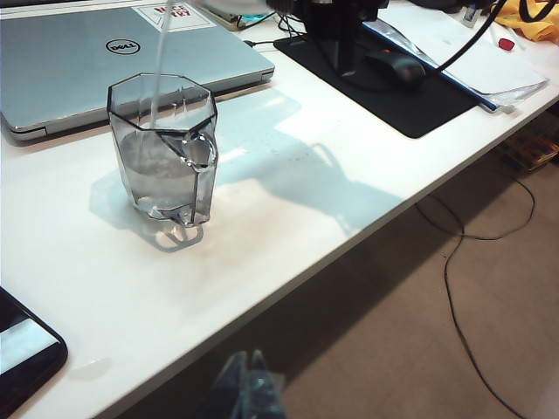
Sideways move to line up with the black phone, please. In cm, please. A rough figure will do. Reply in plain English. I'd say 15 cm left.
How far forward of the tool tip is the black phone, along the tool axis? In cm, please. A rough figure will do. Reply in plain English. 11 cm in the pointing direction.
